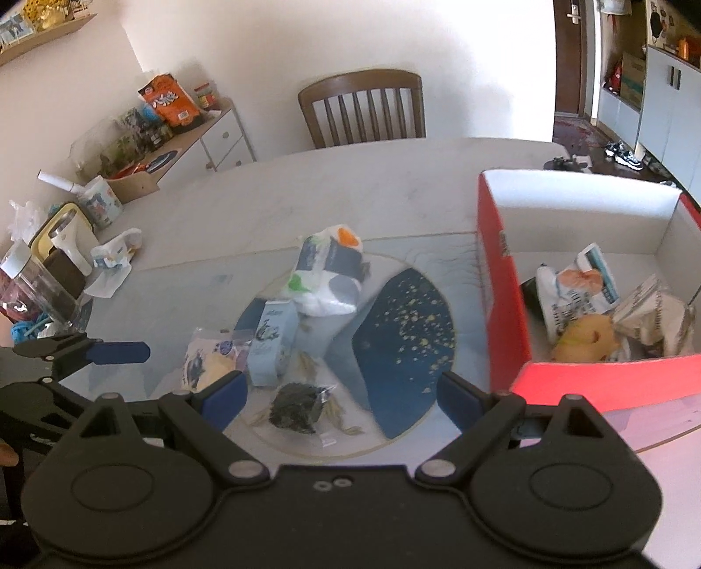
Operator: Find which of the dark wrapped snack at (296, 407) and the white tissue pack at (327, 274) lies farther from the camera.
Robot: The white tissue pack.
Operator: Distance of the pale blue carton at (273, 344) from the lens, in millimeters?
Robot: 304 millimeters.
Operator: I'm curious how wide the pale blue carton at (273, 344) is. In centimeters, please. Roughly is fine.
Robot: 4 centimeters.
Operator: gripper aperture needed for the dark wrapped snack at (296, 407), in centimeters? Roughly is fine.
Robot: 4 centimeters.
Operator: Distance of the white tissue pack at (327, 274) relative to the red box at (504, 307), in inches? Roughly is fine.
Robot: 7 inches.
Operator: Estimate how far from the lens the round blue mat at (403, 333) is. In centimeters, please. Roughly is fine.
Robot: 32 centimeters.
